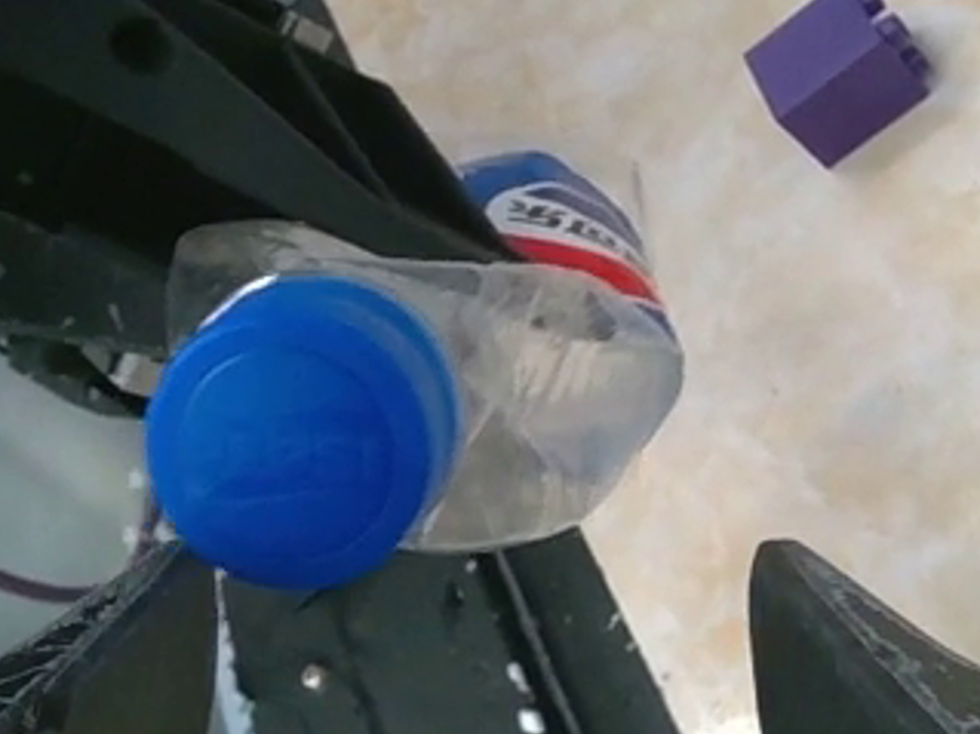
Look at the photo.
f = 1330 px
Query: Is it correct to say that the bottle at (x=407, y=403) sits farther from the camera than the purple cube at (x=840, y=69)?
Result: no
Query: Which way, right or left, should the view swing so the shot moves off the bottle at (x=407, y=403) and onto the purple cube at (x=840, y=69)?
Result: right
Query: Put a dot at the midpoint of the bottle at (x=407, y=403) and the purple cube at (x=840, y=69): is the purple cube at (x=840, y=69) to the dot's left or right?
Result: right
